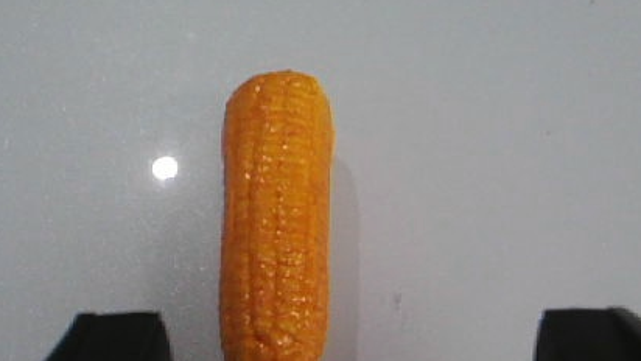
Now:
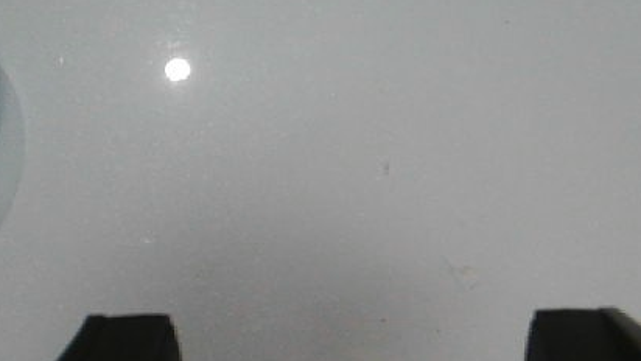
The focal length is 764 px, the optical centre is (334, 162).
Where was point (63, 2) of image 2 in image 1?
[18, 75]
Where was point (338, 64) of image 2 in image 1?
[338, 169]
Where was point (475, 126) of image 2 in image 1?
[502, 257]
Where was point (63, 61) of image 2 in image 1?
[7, 143]
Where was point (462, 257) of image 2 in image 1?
out of view
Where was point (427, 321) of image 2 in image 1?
out of view
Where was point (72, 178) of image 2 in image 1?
out of view
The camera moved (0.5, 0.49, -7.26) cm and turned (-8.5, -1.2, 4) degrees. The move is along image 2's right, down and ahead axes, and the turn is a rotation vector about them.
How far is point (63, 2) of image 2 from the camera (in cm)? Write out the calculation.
In image 1: (18, 75)
Lens distortion: small
Without the rotation = (18, 75) rotated by (8.5, 1.2, -4) degrees = (19, -19)
Shift in x = 19 - 63 = -44 px
Pixels from centre = 19 - 334 = -315 px
Depth = (focal length * move right - pixels from centre * move ahead) / shift = (764 * 0.5 - (-315) * (-7.26)) / (-44) = (382 - 2286.9) / (-44) = -1904.9 / (-44) = 43.3 cm
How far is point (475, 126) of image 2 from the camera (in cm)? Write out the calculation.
In image 1: (502, 257)
Lens distortion: small
Without the rotation = (502, 257) rotated by (8.5, 1.2, -4) degrees = (520, 131)
Shift in x = 520 - 475 = 45 px
Pixels from centre = 520 - 334 = 186 px
Depth = (focal length * move right - pixels from centre * move ahead) / shift = (764 * 0.5 - 186 * (-7.26)) / 45 = (382 - (-1350.36)) / 45 = 1732.36 / 45 = 38.5 cm
